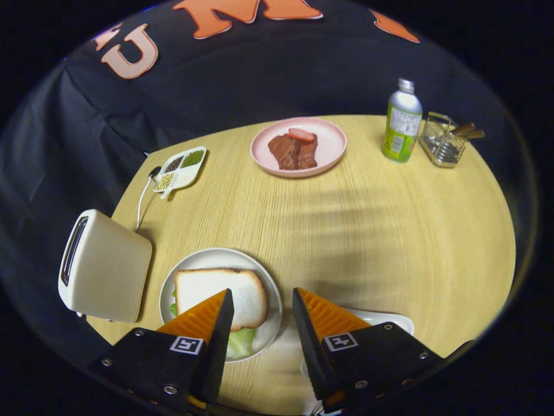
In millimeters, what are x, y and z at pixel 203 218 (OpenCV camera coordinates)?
(-141, 23, 347)

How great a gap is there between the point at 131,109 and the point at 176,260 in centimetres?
89.4

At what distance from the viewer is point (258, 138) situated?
1.378 feet

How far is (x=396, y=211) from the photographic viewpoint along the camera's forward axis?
0.26m

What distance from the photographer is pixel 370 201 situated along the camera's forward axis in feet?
0.93

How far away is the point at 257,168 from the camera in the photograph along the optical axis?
0.40m

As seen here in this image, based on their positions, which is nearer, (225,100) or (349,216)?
(349,216)

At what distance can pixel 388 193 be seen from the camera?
0.28 meters

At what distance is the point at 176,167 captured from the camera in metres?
0.47

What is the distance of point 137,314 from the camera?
0.23 metres

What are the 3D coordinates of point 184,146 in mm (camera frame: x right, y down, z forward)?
(-318, -252, 575)

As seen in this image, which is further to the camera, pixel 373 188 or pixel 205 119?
pixel 205 119

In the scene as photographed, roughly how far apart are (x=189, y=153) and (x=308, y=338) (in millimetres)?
562

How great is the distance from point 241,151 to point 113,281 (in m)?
0.43

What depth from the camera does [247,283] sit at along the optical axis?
0.701 feet

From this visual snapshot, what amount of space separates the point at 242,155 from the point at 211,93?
0.36m

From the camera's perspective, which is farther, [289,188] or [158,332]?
[289,188]

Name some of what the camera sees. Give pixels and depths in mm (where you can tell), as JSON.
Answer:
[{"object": "white tray", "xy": [389, 318], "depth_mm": 165}, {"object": "pink plate", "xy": [330, 152], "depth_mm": 358}, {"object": "pale round plate", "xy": [268, 282], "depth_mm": 222}, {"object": "wire basket", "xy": [442, 142]}, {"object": "cream toaster", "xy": [103, 266], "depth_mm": 190}, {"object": "green bottle", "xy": [401, 121], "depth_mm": 228}]
